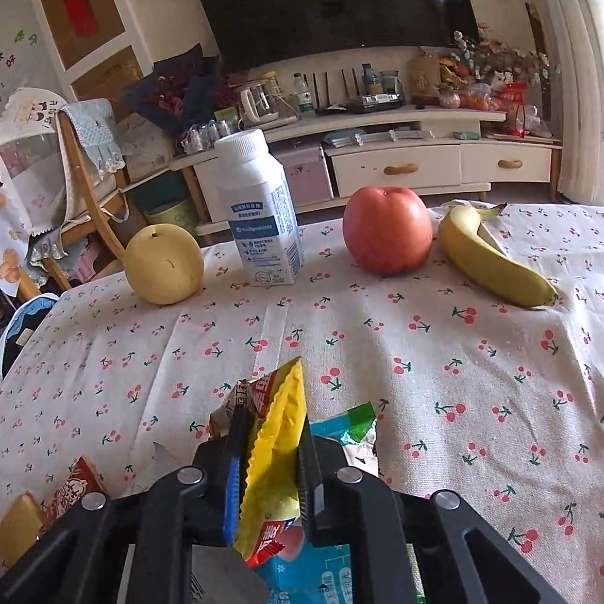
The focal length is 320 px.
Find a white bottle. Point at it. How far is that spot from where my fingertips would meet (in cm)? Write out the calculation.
Where the fingertips would meet: pixel (277, 422), depth: about 12.9 cm
White bottle: pixel (259, 210), depth: about 23.2 cm
Ahead = object depth - fingertip depth = 23.2 - 12.9 = 10.3 cm
Right of the fingertips: about -1.2 cm
Down from the fingertips: about -13.2 cm
Total distance = sqrt(ahead^2 + right^2 + down^2) = sqrt(10.3^2 + (-1.2)^2 + (-13.2)^2) = 16.8 cm
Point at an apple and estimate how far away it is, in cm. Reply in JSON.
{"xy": [387, 229], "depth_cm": 22.1}
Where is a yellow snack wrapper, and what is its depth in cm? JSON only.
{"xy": [278, 442], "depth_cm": 9.6}
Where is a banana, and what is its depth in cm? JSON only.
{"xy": [492, 260], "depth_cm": 19.0}
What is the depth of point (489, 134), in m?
0.91
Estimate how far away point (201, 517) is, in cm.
6.6
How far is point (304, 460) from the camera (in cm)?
8.6
